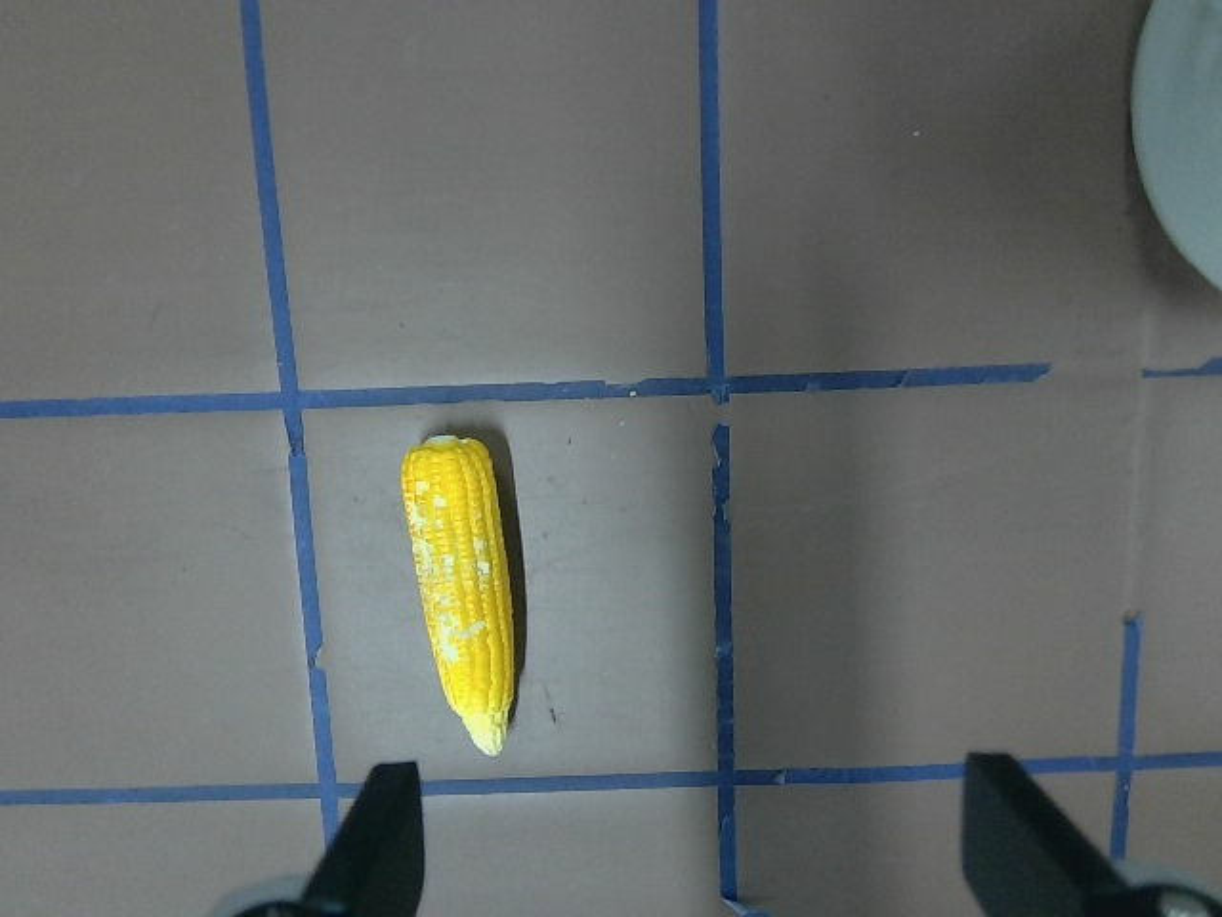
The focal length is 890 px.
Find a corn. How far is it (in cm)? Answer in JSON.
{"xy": [451, 507], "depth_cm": 45.8}
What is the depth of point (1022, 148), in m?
0.473
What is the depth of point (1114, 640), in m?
0.521
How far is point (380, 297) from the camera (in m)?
0.487
